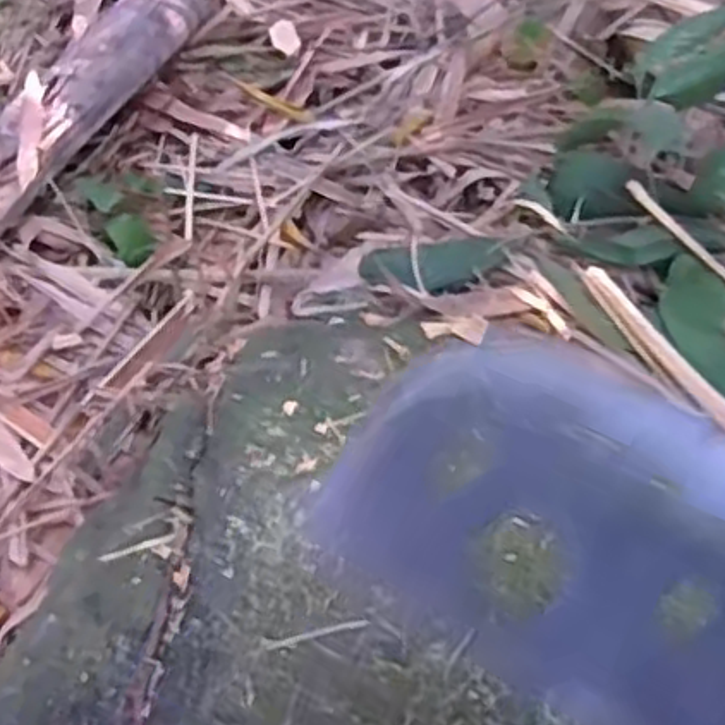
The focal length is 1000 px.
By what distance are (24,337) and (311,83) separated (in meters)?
0.547

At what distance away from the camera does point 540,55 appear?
110.5 centimetres

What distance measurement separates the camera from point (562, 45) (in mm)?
1101

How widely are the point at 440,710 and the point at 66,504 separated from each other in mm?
435

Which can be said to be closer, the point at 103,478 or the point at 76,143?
the point at 103,478

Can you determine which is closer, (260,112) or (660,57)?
(660,57)

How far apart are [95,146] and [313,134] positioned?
25.5 centimetres

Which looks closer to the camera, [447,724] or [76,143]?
[447,724]

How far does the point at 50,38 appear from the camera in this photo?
45.75 inches

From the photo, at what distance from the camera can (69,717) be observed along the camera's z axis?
0.569 metres

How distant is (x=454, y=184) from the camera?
102.0 centimetres

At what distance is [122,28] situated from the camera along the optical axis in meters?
1.132

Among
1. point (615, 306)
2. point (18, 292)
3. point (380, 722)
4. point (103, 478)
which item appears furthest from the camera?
point (18, 292)

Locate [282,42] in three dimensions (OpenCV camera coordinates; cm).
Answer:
(-10.6, -43.8, 132.4)

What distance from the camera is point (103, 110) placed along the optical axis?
1.092m

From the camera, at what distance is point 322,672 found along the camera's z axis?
54.1cm

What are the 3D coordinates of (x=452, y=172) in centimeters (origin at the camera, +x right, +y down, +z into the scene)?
(9.2, -19.7, 103.6)

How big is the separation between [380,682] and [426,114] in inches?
27.99

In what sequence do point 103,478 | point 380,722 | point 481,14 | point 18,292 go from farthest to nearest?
point 481,14 → point 18,292 → point 103,478 → point 380,722

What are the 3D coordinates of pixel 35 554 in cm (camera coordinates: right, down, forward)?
(-27.6, 16.0, 84.3)

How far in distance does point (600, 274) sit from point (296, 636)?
1.233 ft

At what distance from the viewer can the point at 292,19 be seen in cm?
135.4

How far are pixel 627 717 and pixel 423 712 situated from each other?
1.105ft
